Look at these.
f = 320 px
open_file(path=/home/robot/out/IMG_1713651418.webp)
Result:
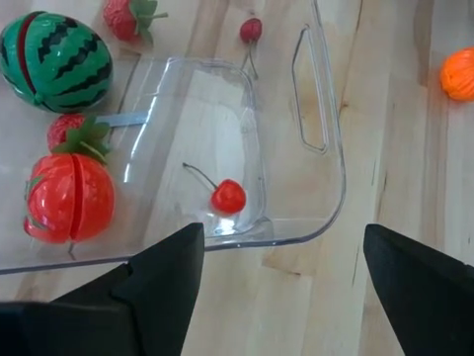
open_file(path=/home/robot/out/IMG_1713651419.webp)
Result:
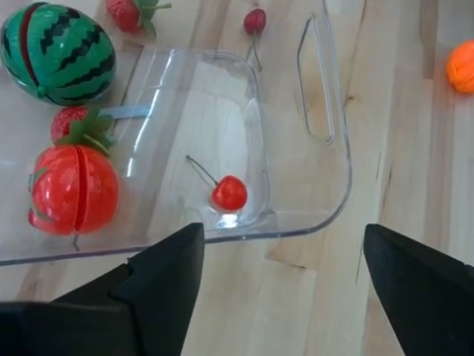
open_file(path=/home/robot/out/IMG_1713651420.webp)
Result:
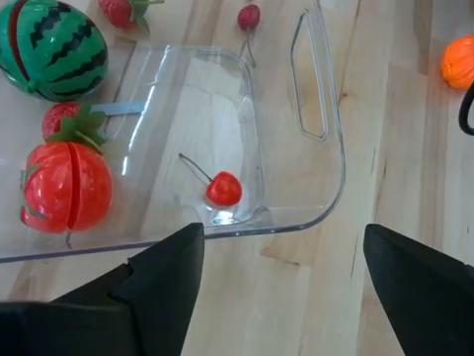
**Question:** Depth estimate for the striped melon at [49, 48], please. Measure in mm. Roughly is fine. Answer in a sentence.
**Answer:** The distance between the lens and the striped melon at [49, 48] is 178 millimeters.

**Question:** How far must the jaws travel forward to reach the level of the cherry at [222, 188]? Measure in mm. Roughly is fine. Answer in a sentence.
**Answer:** To be level with the cherry at [222, 188], the gripper must still advance 110 millimeters.

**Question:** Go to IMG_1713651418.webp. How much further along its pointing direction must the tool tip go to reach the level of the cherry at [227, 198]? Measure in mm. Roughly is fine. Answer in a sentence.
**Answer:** Ignoring sideways offset, the cherry at [227, 198] is ahead of the fingertips along the approach axis by 117 millimeters.

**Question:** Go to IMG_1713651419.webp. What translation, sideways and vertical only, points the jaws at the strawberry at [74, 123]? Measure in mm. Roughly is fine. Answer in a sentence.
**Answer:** To face the strawberry at [74, 123] head-on, the hand should translate 123 millimeters to the left and 22 millimeters up.

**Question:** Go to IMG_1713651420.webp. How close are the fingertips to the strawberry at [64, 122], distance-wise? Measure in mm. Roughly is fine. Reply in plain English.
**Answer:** Straight-line range from the fingertips to the strawberry at [64, 122]: 163 millimeters.

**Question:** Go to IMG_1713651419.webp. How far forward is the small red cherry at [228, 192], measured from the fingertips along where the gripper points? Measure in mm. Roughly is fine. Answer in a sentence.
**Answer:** Depth-wise, along the approach, the small red cherry at [228, 192] lies in front of the fingers by 111 millimeters.

